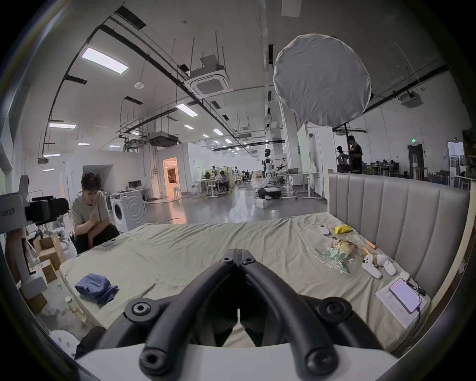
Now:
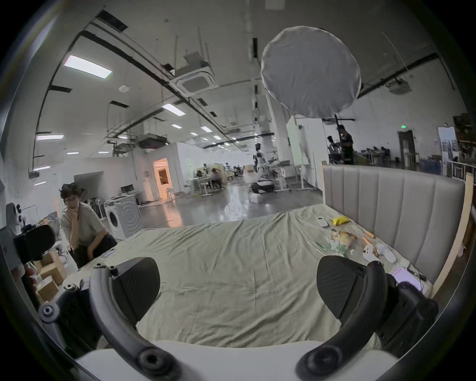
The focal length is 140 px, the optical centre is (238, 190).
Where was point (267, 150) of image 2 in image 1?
[276, 157]
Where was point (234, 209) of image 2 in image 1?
[239, 213]
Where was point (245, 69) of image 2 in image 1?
[260, 75]
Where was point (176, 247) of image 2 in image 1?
[176, 243]
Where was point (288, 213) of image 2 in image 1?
[291, 219]
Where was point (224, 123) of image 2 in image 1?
[235, 127]
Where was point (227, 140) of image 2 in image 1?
[237, 144]
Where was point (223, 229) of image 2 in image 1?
[225, 230]
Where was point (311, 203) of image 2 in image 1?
[315, 211]
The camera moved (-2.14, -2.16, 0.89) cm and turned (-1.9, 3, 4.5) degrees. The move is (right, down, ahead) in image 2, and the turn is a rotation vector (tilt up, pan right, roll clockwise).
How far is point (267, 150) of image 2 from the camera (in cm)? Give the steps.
Same point in image 1: (276, 157)
Lens distortion: small
With the camera's turn undone = (276, 157) rotated by (1.9, -3, -4.5) degrees = (266, 150)
Shift in x = 266 − 267 = -1 px, too small to triangulate
Depth by eye ≈ 738.5 cm
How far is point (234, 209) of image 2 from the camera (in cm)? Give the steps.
Same point in image 1: (239, 213)
Lens distortion: small
With the camera's turn undone = (239, 213) rotated by (1.9, -3, -4.5) degrees = (233, 208)
Shift in x = 233 − 234 = -1 px, too small to triangulate
Depth by eye ≈ 317.0 cm
